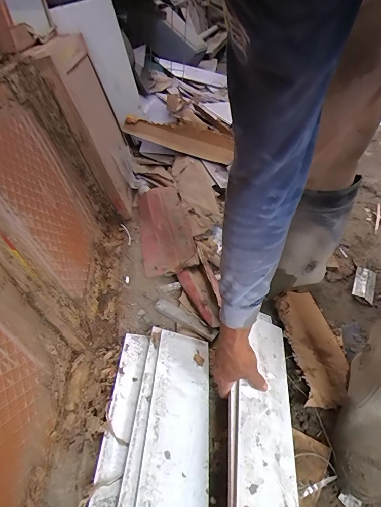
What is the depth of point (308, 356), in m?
0.705
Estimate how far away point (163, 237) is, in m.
0.983
